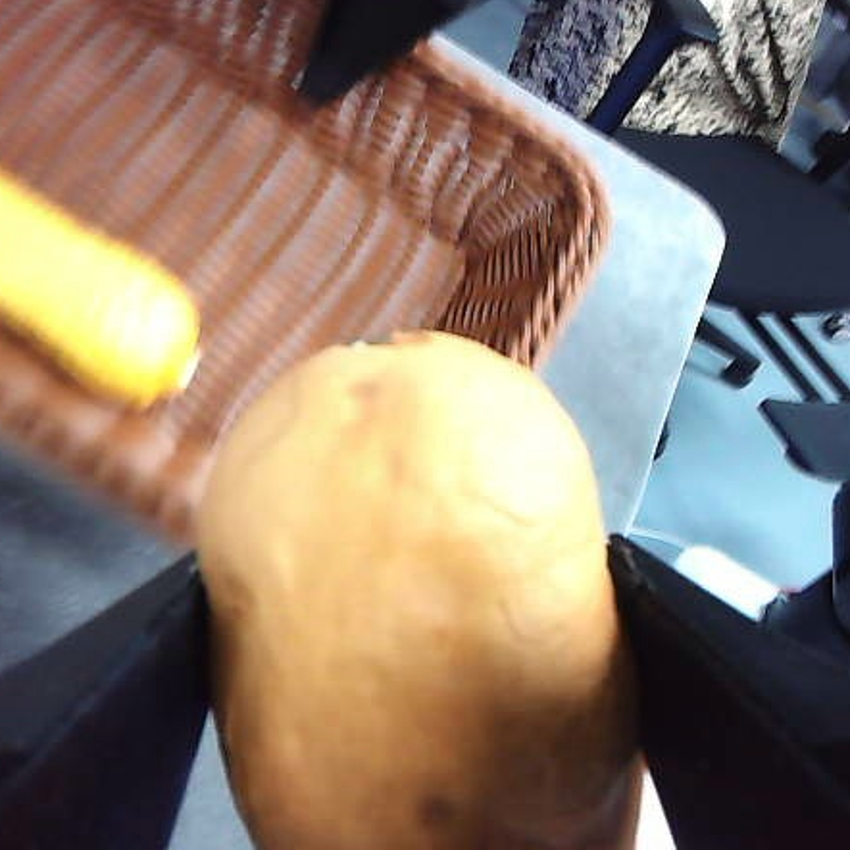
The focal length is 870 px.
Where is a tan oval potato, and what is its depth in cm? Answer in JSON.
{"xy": [412, 600], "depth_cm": 9.4}
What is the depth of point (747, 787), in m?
0.088
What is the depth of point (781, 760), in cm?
8.1
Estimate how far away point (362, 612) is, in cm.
9.5
